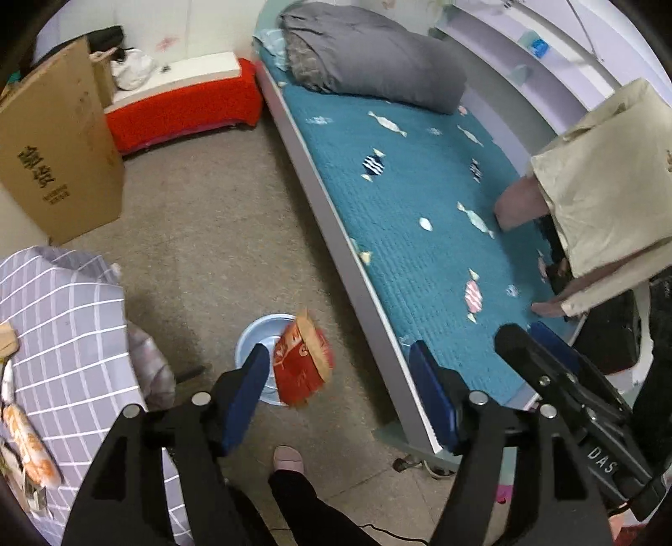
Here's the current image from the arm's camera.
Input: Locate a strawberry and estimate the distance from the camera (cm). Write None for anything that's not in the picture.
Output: None
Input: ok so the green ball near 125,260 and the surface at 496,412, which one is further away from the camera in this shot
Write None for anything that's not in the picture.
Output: None
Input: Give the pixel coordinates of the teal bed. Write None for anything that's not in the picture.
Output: 420,219
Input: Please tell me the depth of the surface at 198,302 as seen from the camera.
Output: 85.4cm
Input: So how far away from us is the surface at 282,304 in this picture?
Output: 94.7cm
